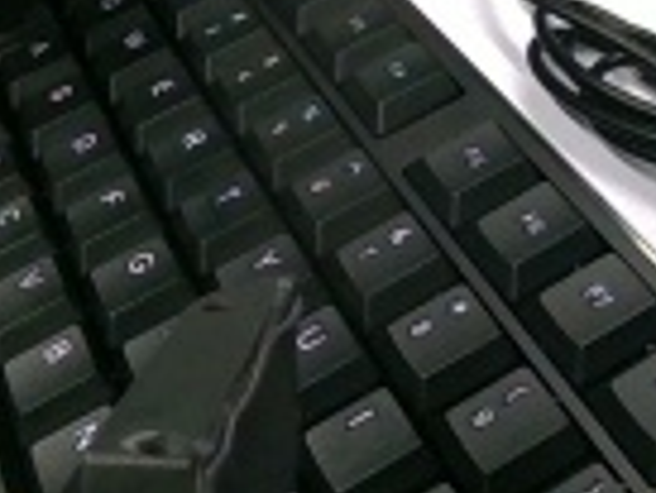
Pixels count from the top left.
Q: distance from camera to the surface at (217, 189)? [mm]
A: 194 mm or so.
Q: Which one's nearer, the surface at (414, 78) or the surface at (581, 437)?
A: Pretty sure it's the surface at (581, 437).
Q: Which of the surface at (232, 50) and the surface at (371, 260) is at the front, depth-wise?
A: The surface at (371, 260), by the look of it.
